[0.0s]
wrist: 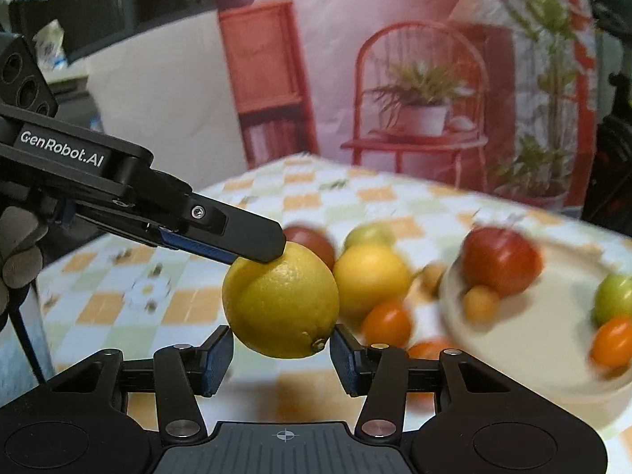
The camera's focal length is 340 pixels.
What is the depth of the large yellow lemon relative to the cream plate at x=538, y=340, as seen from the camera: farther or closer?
Closer.
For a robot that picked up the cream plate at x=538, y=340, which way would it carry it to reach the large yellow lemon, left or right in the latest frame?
Left.
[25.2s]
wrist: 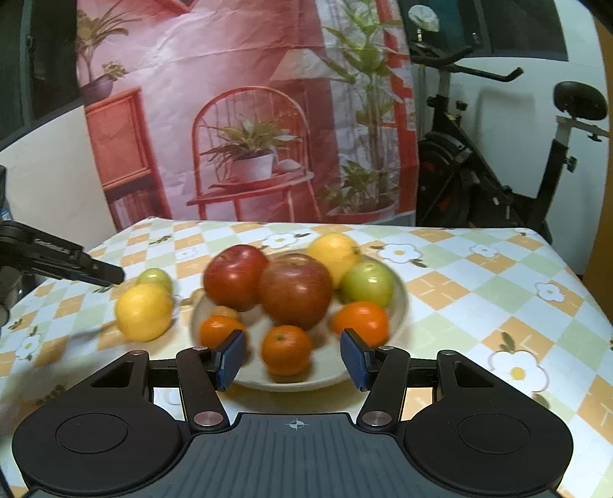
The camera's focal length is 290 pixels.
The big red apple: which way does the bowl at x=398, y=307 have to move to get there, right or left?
Left.
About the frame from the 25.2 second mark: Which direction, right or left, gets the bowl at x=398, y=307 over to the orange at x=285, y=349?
Left.
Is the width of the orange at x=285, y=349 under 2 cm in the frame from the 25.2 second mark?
No.
